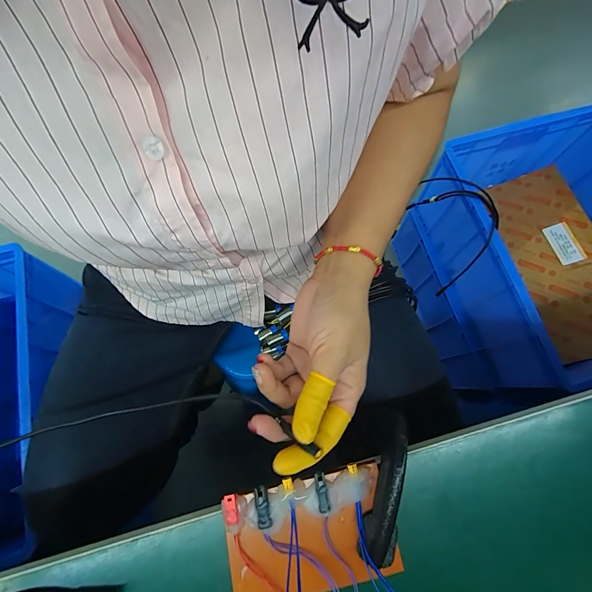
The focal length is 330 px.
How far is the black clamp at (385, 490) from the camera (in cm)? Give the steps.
Opposite edges: (397, 413), (377, 567)
Actual span ≈ 10.8 cm
Span in the image = sqrt((397 - 377)^2 + (567 - 413)^2) = 155 px
Distance = focal length * actual span / span in the image = 330 * 10.8 / 155 = 23.0 cm
